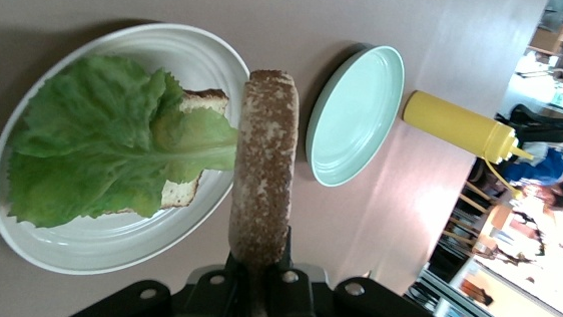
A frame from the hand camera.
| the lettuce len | 155 millimetres |
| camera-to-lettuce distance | 239 millimetres |
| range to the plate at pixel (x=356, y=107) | 533 millimetres |
